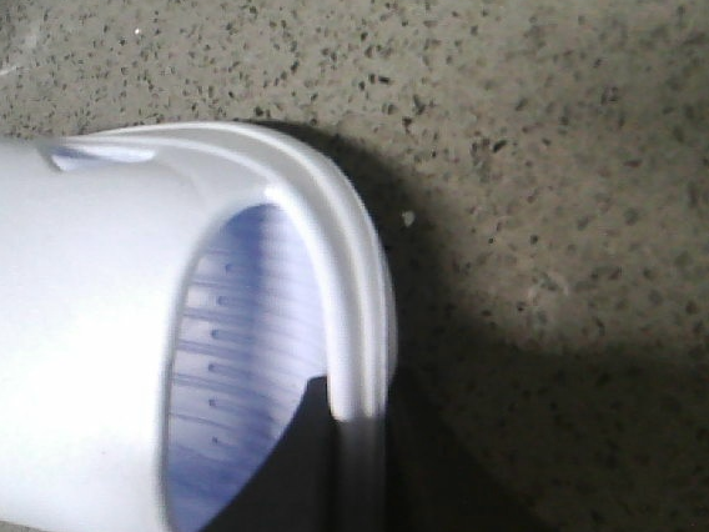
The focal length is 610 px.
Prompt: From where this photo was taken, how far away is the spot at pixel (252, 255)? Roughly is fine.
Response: 14 cm

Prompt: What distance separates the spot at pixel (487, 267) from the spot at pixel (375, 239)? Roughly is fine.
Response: 3 cm

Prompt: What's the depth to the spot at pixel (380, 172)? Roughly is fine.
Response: 15 cm

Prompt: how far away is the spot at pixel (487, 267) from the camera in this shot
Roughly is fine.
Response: 13 cm

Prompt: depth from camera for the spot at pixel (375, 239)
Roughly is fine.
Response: 11 cm

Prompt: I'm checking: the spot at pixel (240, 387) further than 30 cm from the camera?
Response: no

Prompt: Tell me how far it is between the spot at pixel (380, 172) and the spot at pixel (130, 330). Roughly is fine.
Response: 7 cm

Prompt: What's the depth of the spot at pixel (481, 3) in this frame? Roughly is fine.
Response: 14 cm

